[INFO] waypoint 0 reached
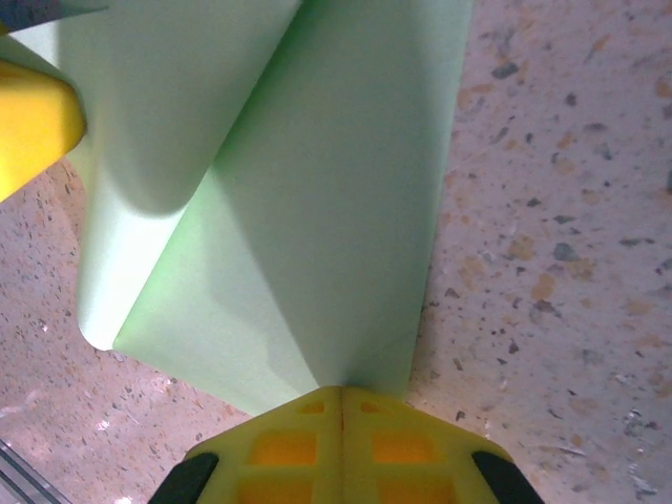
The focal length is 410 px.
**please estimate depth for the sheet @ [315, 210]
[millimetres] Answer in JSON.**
{"value_mm": 80}

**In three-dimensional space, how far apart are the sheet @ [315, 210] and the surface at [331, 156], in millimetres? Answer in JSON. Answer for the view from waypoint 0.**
{"value_mm": 11}

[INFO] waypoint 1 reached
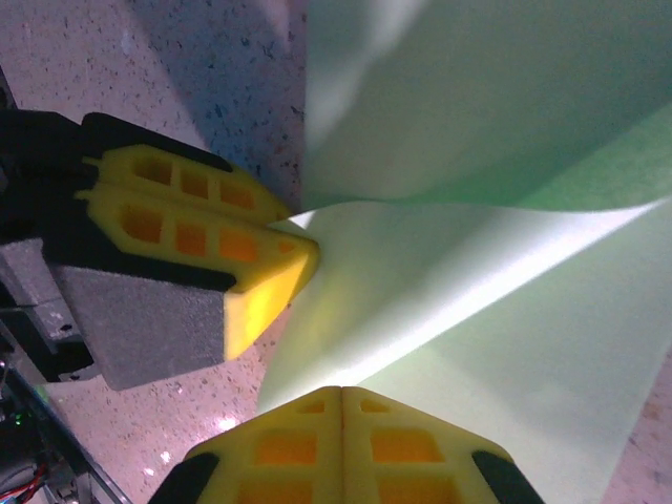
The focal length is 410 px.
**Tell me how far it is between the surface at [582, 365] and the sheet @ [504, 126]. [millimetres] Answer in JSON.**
{"value_mm": 56}

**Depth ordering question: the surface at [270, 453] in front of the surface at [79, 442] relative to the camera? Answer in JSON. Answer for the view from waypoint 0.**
{"value": true}

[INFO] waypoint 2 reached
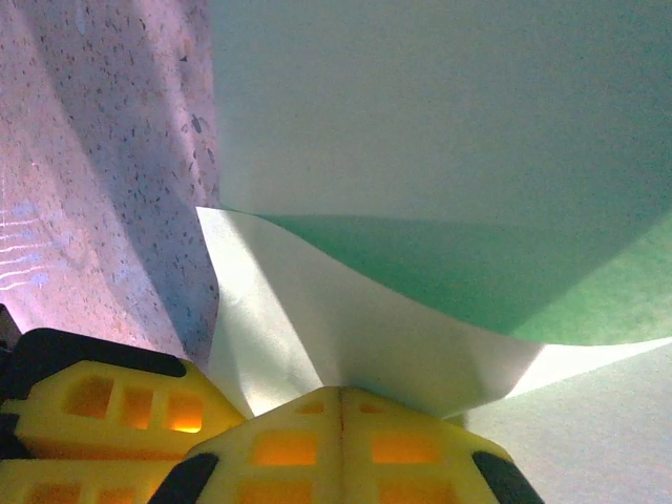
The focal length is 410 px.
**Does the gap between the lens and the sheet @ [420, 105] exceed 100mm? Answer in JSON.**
{"value": false}

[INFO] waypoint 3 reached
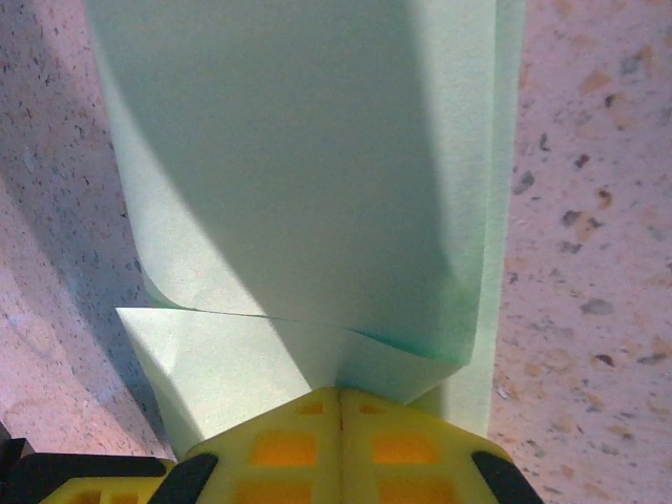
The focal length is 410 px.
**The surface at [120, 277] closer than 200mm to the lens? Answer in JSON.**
{"value": true}

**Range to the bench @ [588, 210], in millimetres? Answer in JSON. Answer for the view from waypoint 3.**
{"value_mm": 56}

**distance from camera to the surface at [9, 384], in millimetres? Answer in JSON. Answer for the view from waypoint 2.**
{"value_mm": 91}

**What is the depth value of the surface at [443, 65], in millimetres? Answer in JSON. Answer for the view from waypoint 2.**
{"value_mm": 61}

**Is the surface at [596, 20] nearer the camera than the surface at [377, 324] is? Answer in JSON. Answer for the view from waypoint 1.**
{"value": true}

